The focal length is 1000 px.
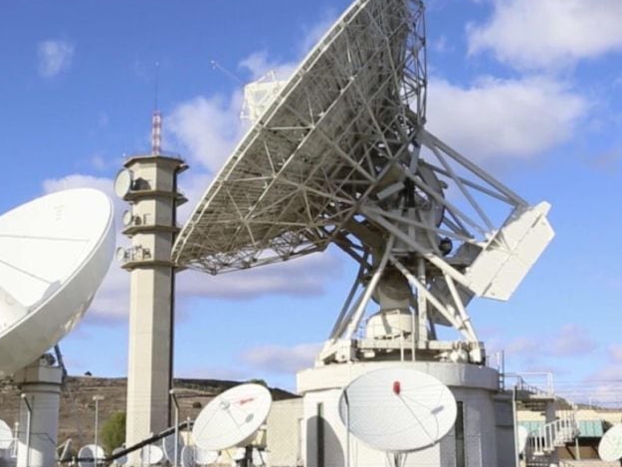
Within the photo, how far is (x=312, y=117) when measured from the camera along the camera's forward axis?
101 ft

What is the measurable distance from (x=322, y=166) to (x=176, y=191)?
1637 inches

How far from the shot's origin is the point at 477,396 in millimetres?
33945

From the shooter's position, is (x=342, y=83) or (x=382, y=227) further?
(x=382, y=227)

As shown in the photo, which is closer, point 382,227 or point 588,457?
point 382,227

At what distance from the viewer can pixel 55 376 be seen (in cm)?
3917

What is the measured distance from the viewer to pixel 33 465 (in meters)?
38.9

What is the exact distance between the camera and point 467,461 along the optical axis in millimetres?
32905

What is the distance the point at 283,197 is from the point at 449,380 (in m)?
8.09

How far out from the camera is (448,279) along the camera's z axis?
1357 inches

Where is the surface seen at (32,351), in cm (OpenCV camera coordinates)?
(-878, 373, 3116)

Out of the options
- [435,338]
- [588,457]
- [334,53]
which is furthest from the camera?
[588,457]

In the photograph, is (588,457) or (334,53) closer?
(334,53)

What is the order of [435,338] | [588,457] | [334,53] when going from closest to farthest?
[334,53], [435,338], [588,457]

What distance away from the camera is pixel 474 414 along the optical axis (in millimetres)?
33621

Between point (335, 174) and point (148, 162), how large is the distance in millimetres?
41576

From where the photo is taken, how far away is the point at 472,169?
36243 millimetres

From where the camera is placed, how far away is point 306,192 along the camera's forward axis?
1313 inches

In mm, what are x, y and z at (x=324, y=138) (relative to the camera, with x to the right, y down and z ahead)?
(430, -2946, 31263)

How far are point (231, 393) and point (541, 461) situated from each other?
12944 millimetres

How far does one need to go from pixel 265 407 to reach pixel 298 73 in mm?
11786

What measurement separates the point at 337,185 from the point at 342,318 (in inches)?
208

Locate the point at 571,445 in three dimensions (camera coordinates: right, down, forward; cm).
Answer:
(1975, 1608, 7672)
